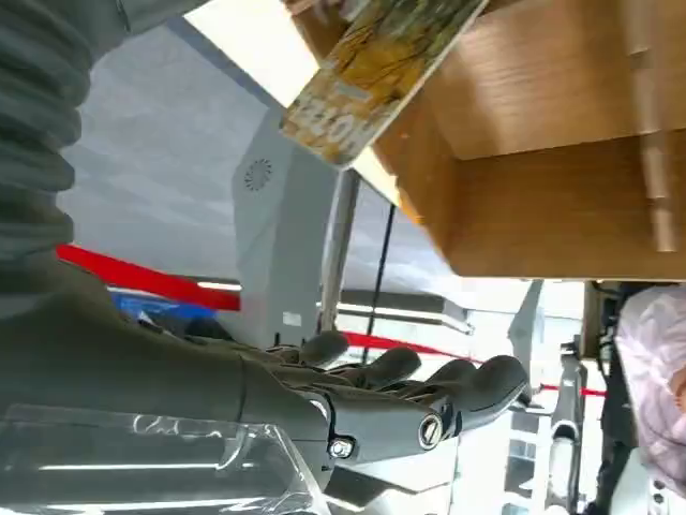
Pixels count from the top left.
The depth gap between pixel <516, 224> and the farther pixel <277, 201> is 92.9cm.
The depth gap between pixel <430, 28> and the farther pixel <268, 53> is 17.8cm.
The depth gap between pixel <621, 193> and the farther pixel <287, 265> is 95.2cm.
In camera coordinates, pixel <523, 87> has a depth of 18.9cm.
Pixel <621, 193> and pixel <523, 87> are 6.1cm apart.
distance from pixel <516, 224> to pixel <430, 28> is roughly 10.9cm
